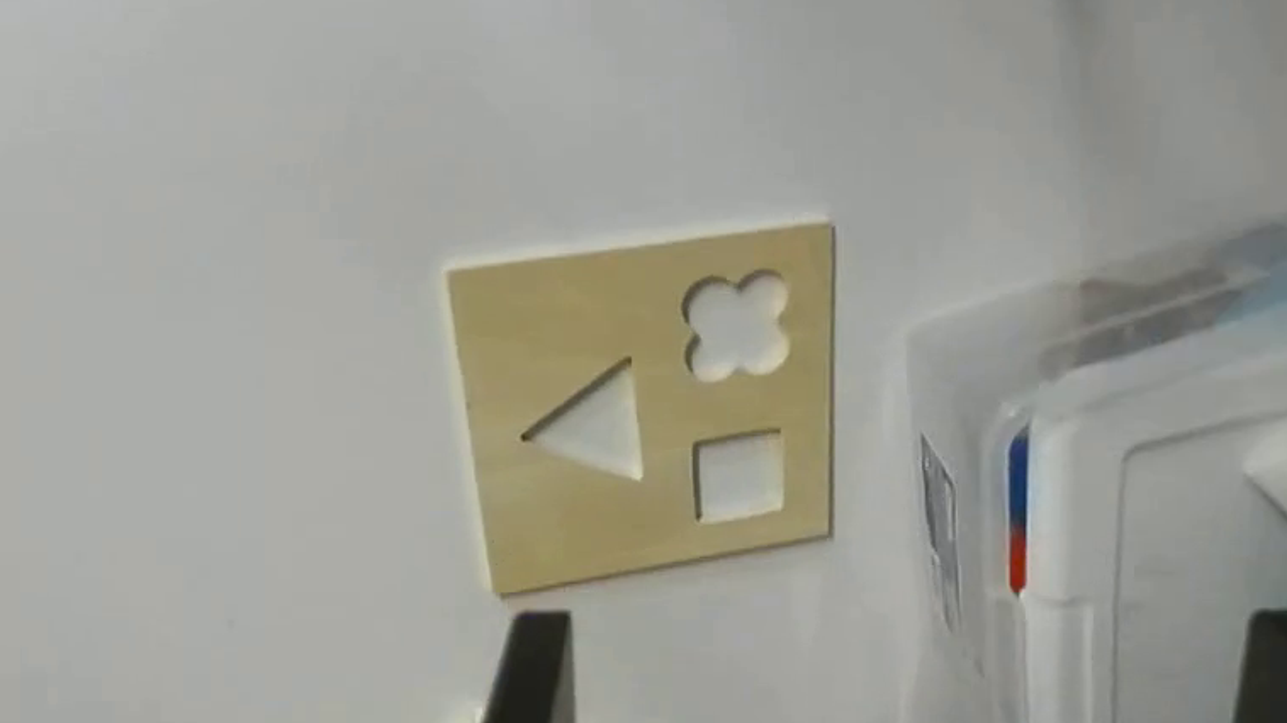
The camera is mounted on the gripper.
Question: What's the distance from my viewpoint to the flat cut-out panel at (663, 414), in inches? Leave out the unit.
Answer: 17.4

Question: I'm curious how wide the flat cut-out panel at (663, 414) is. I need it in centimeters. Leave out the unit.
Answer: 13.3

